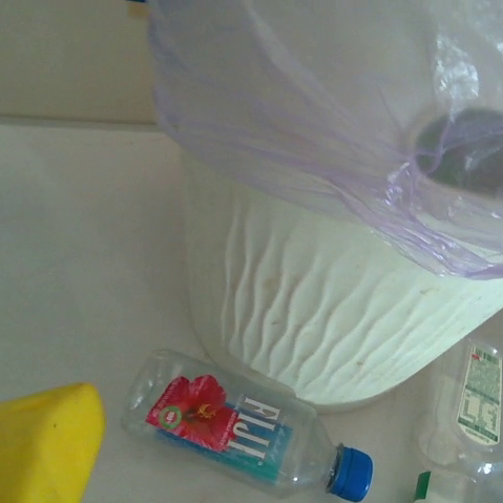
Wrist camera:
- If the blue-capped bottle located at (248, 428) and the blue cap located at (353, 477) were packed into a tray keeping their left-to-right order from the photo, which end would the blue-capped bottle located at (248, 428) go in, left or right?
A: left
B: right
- A: left
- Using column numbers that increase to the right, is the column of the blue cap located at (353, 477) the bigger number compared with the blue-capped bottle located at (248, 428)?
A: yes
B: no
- A: yes
